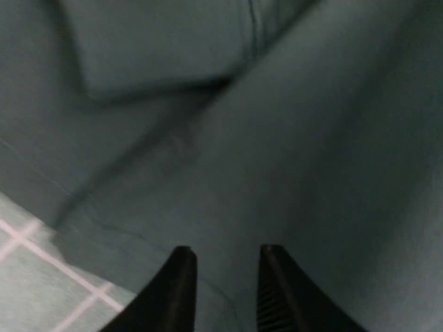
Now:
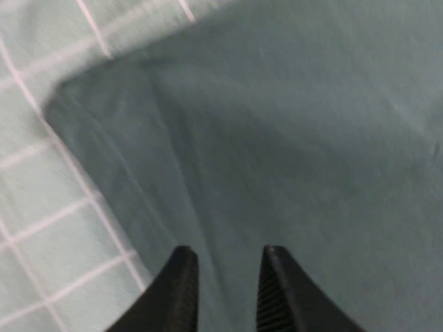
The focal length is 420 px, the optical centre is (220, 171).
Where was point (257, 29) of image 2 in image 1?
out of view
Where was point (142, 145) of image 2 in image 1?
out of view
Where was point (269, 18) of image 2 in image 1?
out of view
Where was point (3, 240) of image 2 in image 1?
out of view
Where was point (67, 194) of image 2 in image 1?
out of view
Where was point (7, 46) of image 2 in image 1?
out of view
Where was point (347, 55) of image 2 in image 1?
out of view
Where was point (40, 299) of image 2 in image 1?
out of view
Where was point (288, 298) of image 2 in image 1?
on the gripper
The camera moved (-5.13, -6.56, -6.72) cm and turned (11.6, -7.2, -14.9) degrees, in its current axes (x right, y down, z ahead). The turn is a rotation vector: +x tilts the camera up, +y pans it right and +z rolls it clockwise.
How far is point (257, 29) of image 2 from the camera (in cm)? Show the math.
In image 1: out of view, so can't triangulate
Depth by eye ≈ 18.6 cm
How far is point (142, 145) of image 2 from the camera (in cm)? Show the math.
In image 1: out of view, so can't triangulate
Depth by eye ≈ 20.4 cm
